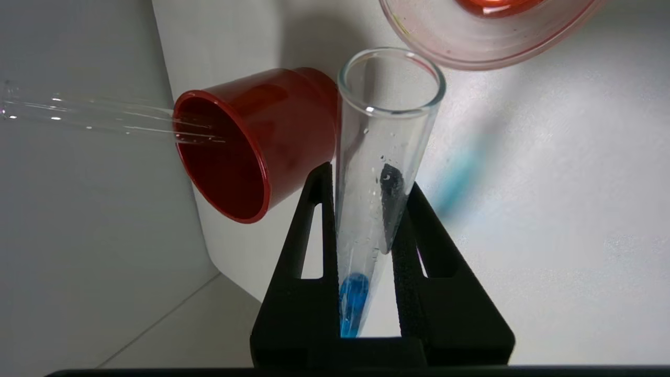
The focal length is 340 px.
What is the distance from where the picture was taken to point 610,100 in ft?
0.484

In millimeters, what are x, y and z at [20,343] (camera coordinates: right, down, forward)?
(-316, 160, 341)

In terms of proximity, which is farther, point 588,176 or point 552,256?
point 552,256

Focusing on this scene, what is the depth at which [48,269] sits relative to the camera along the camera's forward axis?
1.102ft

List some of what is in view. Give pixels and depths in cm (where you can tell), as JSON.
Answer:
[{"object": "empty glass tube", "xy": [104, 114]}, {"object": "container", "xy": [487, 36], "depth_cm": 16.2}, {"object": "blue liquid", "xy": [352, 303]}, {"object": "dark red cup", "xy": [251, 142], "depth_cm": 16.6}]

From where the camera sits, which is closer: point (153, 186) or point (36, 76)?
point (36, 76)

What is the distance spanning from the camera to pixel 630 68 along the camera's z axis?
13.9 centimetres

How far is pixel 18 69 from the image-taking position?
26.1cm

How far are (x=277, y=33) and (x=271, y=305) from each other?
0.710 ft

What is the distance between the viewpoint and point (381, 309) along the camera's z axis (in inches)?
12.43

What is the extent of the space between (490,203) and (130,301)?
0.448m

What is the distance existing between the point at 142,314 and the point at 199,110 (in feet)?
1.264

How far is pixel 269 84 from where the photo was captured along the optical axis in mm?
195

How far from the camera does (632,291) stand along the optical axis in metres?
0.177

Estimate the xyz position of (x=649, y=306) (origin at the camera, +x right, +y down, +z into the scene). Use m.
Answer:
(0.166, 0.063, 0.175)

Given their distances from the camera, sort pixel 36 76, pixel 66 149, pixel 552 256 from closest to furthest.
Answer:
pixel 552 256 → pixel 36 76 → pixel 66 149

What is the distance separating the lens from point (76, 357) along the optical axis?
15.79 inches

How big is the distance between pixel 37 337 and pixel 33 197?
0.164m
